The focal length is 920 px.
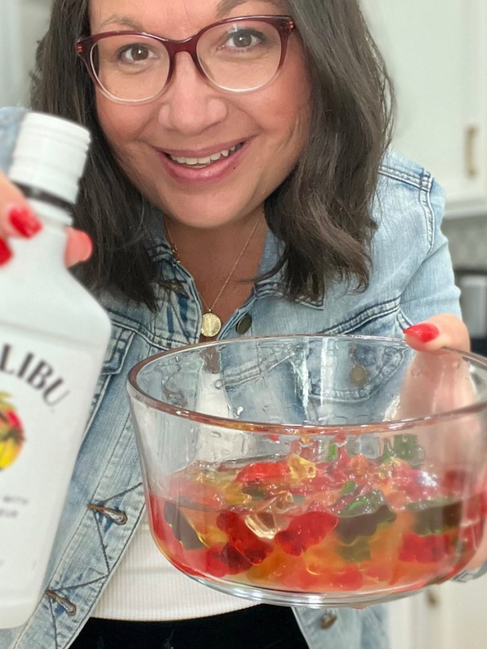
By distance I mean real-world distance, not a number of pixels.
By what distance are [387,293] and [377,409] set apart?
0.12 m

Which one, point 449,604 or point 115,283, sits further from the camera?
point 449,604

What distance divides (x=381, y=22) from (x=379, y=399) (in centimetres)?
167

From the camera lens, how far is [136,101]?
637 mm

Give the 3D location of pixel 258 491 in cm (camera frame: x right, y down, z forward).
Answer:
(1, 9, 50)

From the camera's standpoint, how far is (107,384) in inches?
28.7

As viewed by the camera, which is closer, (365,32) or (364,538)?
(364,538)

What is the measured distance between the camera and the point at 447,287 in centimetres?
78

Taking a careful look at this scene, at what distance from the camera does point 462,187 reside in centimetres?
210

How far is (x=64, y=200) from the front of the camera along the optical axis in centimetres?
42

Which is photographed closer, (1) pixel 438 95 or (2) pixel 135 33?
(2) pixel 135 33

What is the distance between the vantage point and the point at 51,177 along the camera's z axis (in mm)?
411

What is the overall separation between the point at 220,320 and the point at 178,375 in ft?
0.48

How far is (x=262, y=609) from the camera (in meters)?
0.74

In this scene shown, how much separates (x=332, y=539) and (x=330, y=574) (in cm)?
2

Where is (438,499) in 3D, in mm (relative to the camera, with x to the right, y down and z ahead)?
(102, 92, 483)

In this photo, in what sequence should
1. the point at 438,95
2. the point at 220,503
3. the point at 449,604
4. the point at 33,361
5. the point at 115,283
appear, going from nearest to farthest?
the point at 33,361
the point at 220,503
the point at 115,283
the point at 449,604
the point at 438,95

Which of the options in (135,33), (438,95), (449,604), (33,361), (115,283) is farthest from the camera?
(438,95)

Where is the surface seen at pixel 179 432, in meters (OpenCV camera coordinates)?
(-0.03, 0.06, 0.50)

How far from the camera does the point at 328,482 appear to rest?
49cm

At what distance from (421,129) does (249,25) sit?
1.58m

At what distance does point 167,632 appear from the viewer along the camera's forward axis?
0.71m

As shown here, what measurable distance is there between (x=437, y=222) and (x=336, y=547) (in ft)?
1.31
